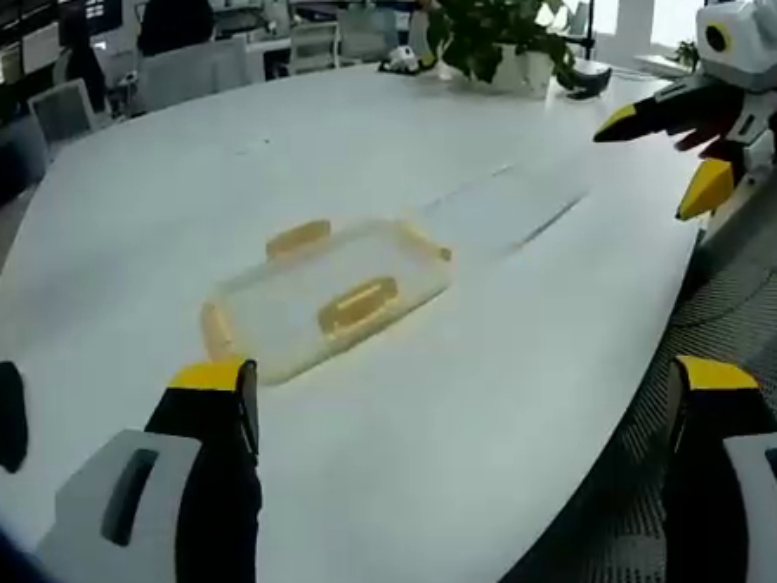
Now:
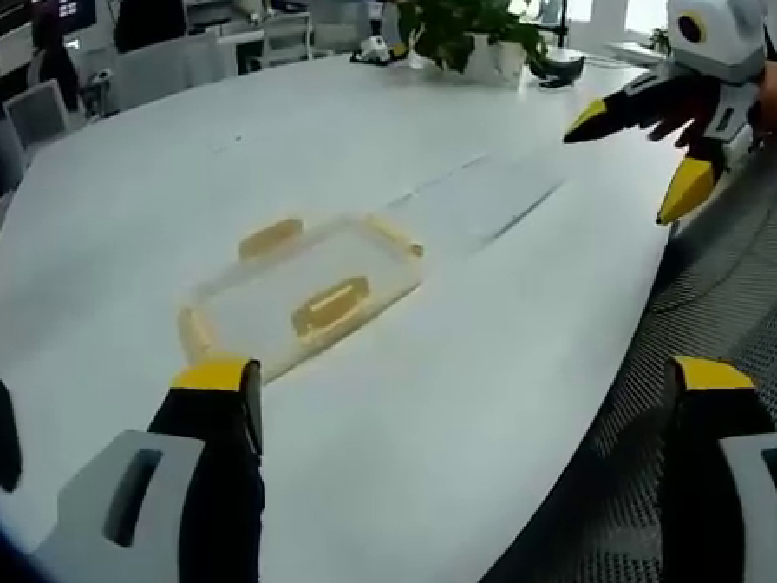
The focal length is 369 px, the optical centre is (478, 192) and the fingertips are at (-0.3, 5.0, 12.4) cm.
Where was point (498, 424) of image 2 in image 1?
[521, 430]
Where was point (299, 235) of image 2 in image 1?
[327, 236]
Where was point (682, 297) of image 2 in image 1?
[709, 307]
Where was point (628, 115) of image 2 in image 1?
[656, 122]
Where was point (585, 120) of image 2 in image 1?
[613, 122]
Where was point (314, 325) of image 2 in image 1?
[341, 323]
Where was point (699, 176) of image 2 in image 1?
[719, 174]
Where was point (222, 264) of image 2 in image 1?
[247, 263]
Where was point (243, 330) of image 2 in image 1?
[266, 327]
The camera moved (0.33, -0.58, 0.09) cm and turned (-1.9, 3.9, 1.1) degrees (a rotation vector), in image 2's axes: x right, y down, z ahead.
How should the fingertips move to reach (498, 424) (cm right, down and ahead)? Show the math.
Match in image 1: (521, 430)
Lens distortion: too large to triangulate
Estimated depth ≈ 18.0 cm
Right of the camera ≈ 1.1 cm
Down from the camera ≈ 13.2 cm
From the fingertips = (right, down, depth) - fingertips = (1.1, 13.2, 18.0) - (-0.3, 5.0, 12.4) = (1.4, 8.2, 5.6) cm
Is that point where the fingertips would close? no
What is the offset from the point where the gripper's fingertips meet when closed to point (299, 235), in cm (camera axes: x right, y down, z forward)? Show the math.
Match in image 1: (327, 236)
Lens distortion: too large to triangulate
Estimated depth ≈ 28.6 cm
Right of the camera ≈ -15.3 cm
Down from the camera ≈ 3.6 cm
From the fingertips = (right, down, depth) - fingertips = (-15.3, 3.6, 28.6) - (-0.3, 5.0, 12.4) = (-15.0, -1.4, 16.2) cm
Is that point where the fingertips would close? no
